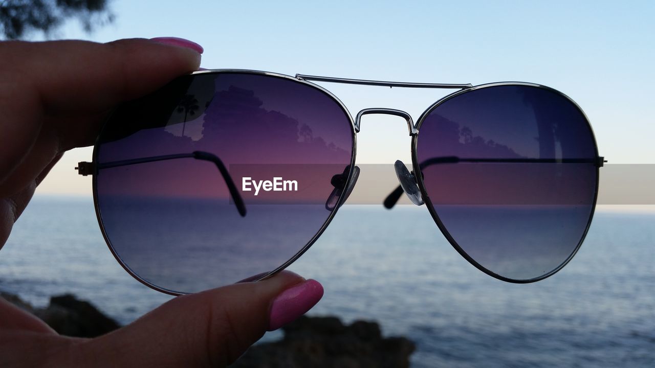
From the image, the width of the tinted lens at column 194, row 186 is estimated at 0.067 m.
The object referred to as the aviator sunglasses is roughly 0.135 m long.
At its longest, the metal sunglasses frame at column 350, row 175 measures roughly 0.136 m.
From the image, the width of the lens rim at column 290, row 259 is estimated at 0.056 m.
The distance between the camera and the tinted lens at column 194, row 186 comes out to 0.142 m.
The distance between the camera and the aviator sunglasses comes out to 0.144 m.
